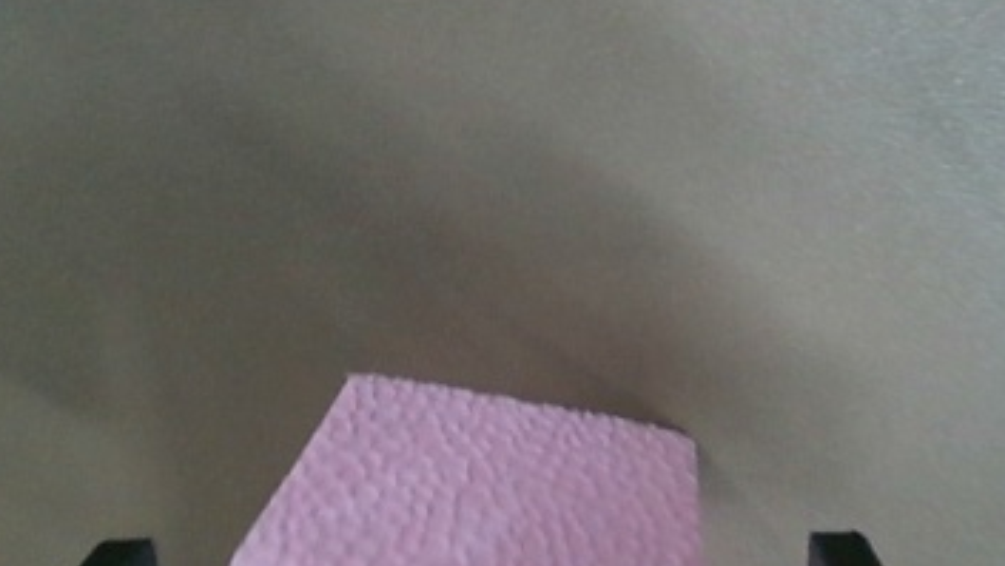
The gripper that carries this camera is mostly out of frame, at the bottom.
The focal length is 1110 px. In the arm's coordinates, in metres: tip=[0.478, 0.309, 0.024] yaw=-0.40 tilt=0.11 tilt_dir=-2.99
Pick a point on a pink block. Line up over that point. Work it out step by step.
Pink block: pixel (499, 556)
Where the gripper would land: (486, 550)
Gap right in the image ≈ 0.005 m
Gap up in the image ≈ 0.013 m
Image right, in the arm's axes = (cos(yaw), sin(yaw)) = (cos(-0.40), sin(-0.40)) = (0.921, -0.389)
Image up, in the arm's axes = (-sin(yaw), cos(yaw)) = (0.389, 0.921)
Move = gap right × image right + gap up × image up = 0.005 × (0.921, -0.389) + 0.013 × (0.389, 0.921) = (0.010, 0.010) m
New position = tip + move = (0.478, 0.309) + (0.010, 0.010) = (0.488, 0.319) m
Length of the move = √(0.010² + 0.010²) = 0.014 m
Lined up to begin with (within 0.02 m)? 0.014 < 0.02, so yes
